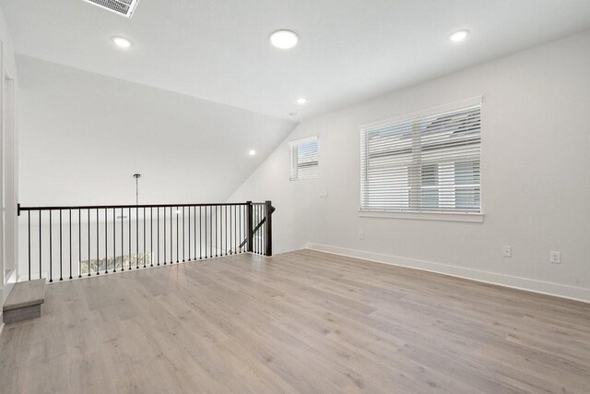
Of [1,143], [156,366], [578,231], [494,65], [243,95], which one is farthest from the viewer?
[243,95]

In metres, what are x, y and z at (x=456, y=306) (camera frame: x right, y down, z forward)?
(1.53, 1.04, 2.68)

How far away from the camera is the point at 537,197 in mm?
3023

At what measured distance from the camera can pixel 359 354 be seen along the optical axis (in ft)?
6.17

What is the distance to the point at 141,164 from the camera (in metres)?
5.46

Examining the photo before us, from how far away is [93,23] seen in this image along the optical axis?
2.54 meters

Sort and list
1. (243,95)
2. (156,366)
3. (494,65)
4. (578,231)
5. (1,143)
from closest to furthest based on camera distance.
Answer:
(156,366) → (1,143) → (578,231) → (494,65) → (243,95)

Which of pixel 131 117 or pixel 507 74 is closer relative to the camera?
pixel 507 74

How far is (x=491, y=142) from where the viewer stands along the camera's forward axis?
10.9 ft

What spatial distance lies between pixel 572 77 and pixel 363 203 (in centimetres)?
279

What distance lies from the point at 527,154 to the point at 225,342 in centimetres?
355

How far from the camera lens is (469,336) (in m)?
2.12

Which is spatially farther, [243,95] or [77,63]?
[243,95]

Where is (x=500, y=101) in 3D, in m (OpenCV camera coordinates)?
(2.36, -1.09, 3.27)

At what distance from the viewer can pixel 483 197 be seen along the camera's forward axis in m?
3.39

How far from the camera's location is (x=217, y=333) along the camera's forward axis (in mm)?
2188

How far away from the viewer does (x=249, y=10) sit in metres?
2.39

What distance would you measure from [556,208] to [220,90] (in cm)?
430

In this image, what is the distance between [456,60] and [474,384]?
324 cm

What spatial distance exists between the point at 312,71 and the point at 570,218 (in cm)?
317

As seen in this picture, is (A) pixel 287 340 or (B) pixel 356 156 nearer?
(A) pixel 287 340

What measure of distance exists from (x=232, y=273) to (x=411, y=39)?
137 inches

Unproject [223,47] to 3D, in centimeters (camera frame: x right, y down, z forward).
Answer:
(-74, -155, 295)
